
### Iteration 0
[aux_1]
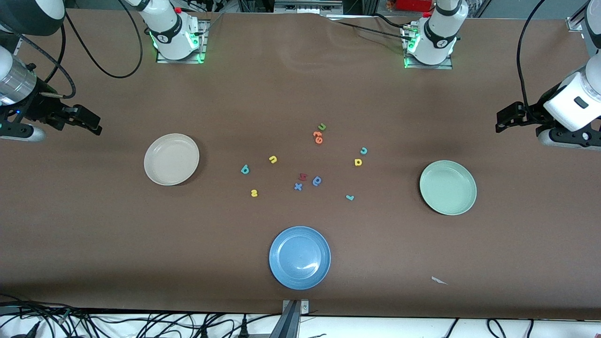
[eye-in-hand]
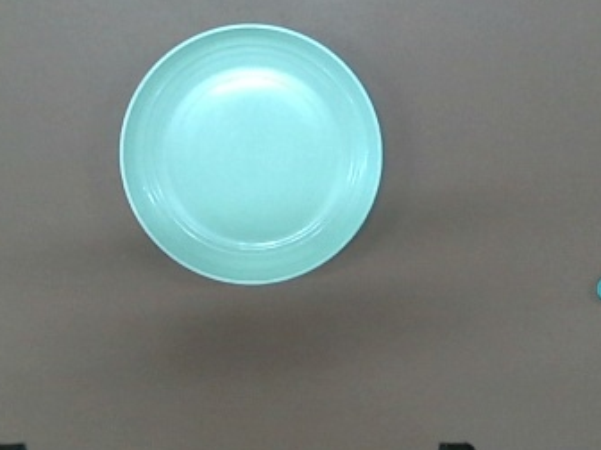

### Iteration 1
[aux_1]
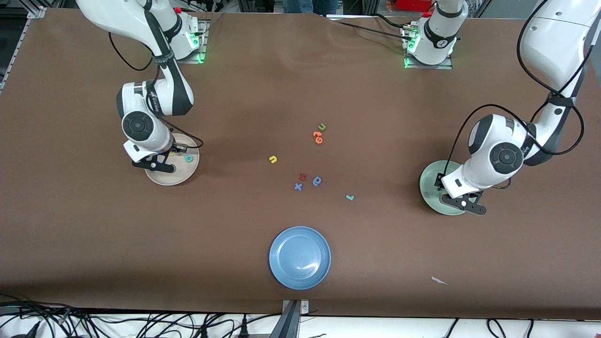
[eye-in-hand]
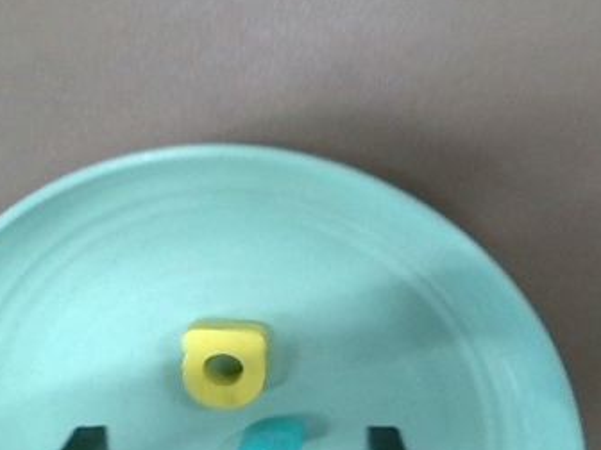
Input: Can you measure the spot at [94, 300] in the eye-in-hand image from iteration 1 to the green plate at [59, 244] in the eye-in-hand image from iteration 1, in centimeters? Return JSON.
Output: {"answer_cm": 2.1}
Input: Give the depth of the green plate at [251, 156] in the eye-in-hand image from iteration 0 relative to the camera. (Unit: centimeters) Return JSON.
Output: {"answer_cm": 53.9}
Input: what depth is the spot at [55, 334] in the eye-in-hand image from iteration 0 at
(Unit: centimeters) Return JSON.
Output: {"answer_cm": 56.9}
